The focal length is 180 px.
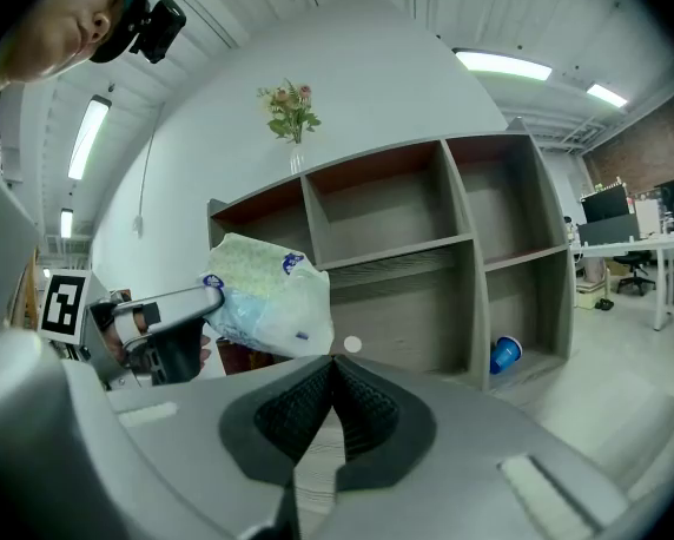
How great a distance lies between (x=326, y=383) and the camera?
9.6 centimetres

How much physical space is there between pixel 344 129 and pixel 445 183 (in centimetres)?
35.9

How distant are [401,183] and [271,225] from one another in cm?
40.1

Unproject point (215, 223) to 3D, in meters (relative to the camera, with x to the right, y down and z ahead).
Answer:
(-0.362, -0.139, 0.460)

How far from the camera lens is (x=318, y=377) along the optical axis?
8.9 cm

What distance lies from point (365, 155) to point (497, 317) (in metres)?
0.530

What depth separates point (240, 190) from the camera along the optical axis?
0.577m

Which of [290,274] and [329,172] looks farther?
[329,172]

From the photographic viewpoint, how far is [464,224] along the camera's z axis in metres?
0.305

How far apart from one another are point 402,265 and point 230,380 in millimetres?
429

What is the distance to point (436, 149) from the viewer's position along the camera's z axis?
1.054 feet

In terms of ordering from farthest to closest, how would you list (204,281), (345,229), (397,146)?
(345,229), (397,146), (204,281)

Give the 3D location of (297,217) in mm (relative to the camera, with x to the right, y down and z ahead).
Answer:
(-117, -156, 510)

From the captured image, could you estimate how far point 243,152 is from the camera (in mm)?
579

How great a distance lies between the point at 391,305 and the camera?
17.66 inches

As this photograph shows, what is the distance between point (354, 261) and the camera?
1.122 feet

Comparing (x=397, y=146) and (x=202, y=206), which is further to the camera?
(x=202, y=206)
